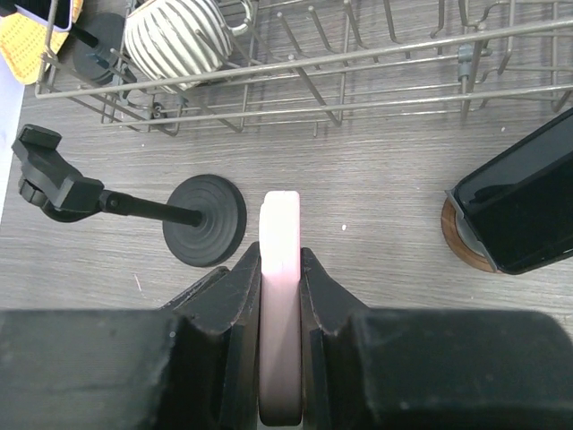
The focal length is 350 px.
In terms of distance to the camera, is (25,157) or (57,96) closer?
(25,157)

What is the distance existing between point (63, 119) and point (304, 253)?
58.1cm

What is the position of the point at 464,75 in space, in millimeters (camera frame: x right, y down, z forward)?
(150, -118, 295)

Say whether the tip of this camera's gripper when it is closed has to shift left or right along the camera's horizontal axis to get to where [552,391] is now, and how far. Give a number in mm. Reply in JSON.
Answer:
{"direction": "right", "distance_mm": 25}

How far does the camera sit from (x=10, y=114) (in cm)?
64.1

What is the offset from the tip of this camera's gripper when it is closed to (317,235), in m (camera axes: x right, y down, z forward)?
(0.034, 0.004, 0.223)

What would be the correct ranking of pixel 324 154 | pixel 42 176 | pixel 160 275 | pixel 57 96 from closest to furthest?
pixel 42 176
pixel 57 96
pixel 324 154
pixel 160 275

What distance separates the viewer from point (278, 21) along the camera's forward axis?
1.388 ft

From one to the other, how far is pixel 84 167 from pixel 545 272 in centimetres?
58.2

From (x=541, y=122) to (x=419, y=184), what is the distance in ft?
0.378

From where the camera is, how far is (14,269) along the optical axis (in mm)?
551

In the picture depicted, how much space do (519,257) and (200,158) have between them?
0.353 metres

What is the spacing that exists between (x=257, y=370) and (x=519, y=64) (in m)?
0.362

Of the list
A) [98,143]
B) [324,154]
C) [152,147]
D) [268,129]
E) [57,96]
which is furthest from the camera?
[98,143]

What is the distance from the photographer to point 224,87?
1.452 ft

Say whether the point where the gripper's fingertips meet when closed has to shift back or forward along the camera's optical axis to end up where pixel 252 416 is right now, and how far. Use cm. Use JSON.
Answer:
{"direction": "back", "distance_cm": 6.1}

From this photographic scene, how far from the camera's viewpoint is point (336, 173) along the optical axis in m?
0.373

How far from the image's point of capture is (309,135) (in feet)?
1.283

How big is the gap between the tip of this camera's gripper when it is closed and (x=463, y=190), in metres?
0.169

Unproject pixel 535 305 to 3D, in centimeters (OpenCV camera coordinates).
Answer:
(20.9, 7.6, 29.2)

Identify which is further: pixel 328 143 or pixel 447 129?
pixel 328 143

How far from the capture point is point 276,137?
406mm

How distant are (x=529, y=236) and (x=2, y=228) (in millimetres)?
723

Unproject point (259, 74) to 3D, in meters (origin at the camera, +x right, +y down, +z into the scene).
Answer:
(-0.035, -0.169, 0.423)

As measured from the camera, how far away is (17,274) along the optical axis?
1.794 ft

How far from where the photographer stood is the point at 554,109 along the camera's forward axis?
305mm

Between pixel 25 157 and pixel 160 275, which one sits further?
pixel 160 275
